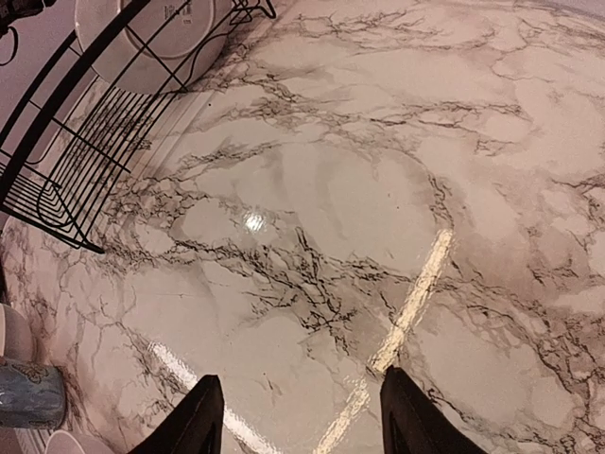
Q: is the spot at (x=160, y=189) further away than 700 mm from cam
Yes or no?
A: no
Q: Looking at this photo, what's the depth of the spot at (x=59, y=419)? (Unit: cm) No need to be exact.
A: approximately 27 cm
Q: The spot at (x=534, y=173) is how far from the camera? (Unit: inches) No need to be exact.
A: approximately 7 in
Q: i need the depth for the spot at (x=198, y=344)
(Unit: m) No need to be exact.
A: approximately 0.24 m
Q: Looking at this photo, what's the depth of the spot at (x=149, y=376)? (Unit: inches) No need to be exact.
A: approximately 10 in
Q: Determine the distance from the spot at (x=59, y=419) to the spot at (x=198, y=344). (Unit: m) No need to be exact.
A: approximately 0.24 m
